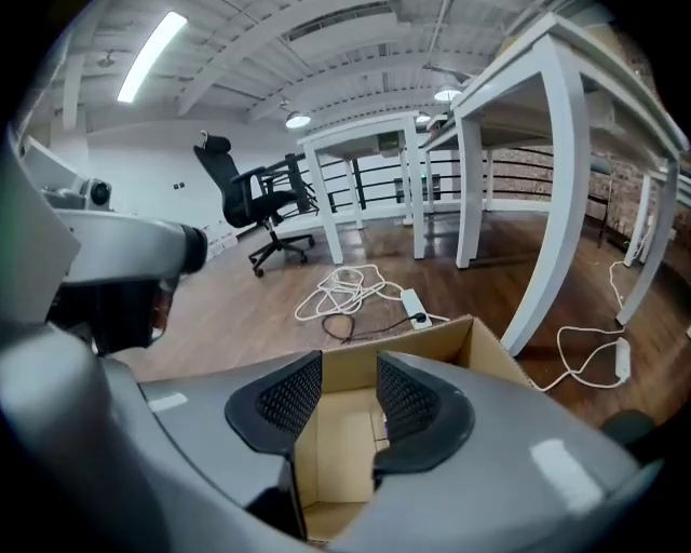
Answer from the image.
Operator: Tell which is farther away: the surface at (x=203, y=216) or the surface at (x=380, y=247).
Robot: surface at (x=203, y=216)
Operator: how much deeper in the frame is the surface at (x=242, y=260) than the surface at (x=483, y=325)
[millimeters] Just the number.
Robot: 1427
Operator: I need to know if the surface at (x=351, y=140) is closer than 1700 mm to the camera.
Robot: yes
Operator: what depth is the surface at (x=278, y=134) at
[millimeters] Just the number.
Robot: 3920
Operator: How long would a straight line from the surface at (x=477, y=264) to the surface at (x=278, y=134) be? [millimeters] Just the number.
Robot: 6002
